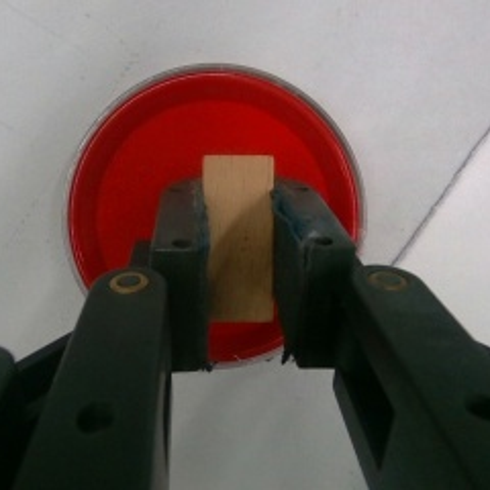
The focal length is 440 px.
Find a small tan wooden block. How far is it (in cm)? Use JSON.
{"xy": [237, 176], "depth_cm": 9.4}
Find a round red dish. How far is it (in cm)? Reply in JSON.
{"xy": [207, 109], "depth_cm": 11.5}
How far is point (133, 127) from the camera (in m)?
0.115
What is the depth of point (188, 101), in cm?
11.4
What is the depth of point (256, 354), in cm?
11.7
